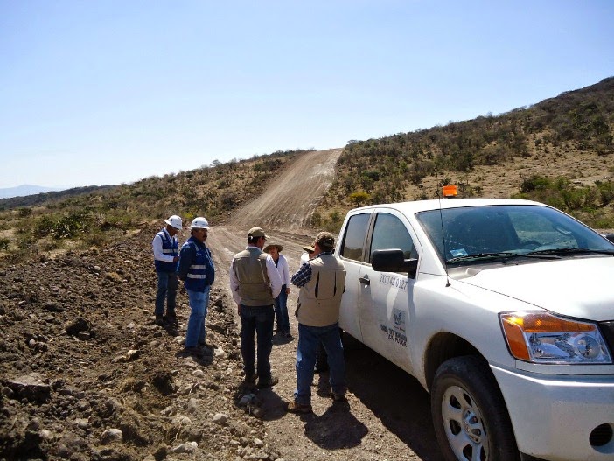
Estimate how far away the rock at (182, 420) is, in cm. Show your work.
Endpoints: (173, 417), (191, 423)
Actual size ≈ 16.6 cm
Size in pixels = √((191 − 173)² + (423 − 417)²) = 19 px
Focal length ≈ 480 px
Distance = focal length × actual size / size in pixels = 480 × 16.6 / 19 = 419.4 cm
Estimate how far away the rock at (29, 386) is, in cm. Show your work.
Endpoints: (6, 383), (51, 389)
Actual size ≈ 36.6 cm
Size in pixels = √((51 − 6)² + (389 − 383)²) = 45 px
Distance = focal length × actual size / size in pixels = 480 × 36.6 / 45 = 390.4 cm
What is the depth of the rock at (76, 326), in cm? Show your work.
Endpoints: (65, 331), (89, 321)
Actual size ≈ 35.6 cm
Size in pixels = √((89 − 65)² + (331 − 321)²) = 26 px
Distance = focal length × actual size / size in pixels = 480 × 35.6 / 26 = 657.2 cm
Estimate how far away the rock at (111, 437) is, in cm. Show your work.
Endpoints: (99, 437), (122, 433)
Actual size ≈ 17.5 cm
Size in pixels = √((122 − 99)² + (437 − 433)²) = 23 px
Distance = focal length × actual size / size in pixels = 480 × 17.5 / 23 = 365.2 cm
